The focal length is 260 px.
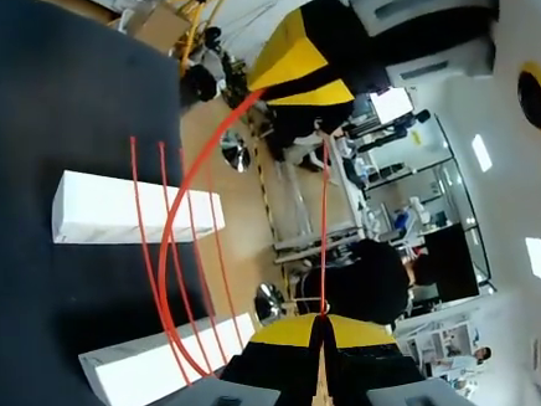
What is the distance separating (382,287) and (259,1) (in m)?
2.52

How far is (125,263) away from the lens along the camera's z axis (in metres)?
0.38

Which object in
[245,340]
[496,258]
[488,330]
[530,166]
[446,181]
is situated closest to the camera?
[245,340]

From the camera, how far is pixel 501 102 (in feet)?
6.46

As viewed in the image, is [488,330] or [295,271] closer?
[295,271]

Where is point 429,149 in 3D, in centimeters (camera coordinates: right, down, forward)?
(350.7, -122.2, 497.0)

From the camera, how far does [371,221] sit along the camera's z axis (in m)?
1.74

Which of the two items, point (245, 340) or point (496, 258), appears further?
point (496, 258)

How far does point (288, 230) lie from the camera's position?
244.8 centimetres

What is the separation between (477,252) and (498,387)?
319.9 cm

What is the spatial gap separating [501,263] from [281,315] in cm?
464.6

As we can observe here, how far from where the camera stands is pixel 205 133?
1.89m

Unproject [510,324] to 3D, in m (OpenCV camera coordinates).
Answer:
(4.022, 2.207, 2.715)

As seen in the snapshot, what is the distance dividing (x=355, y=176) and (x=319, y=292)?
35.17 inches

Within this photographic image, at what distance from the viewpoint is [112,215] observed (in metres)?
0.28

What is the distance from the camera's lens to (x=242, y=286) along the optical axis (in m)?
1.69

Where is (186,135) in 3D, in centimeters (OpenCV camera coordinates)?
(-59.3, -45.3, 171.1)

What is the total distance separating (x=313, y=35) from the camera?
9.1 cm

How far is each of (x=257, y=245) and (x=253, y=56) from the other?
2.08 m

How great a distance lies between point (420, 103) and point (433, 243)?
4001 mm

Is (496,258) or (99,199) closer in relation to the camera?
(99,199)

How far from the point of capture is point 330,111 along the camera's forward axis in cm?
155.2

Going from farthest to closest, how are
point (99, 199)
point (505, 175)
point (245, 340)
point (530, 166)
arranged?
1. point (505, 175)
2. point (530, 166)
3. point (245, 340)
4. point (99, 199)
